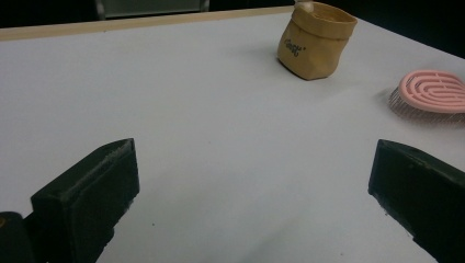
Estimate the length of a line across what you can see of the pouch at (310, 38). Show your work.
True size ~ 7.6 cm
Endpoints: (285, 28), (341, 52)
Size in the image = sqrt((341 - 285)**2 + (52 - 28)**2) = 61 px
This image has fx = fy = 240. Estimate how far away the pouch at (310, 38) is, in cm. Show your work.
Depth = focal length * true size / size in the image = 240 * 7.6 / 61 = 29.9 cm
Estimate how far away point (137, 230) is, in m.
0.15
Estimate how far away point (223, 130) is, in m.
0.22
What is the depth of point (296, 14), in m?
0.29
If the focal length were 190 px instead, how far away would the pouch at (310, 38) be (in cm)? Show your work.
Depth = focal length * true size / size in the image = 190 * 7.6 / 61 = 23.7 cm
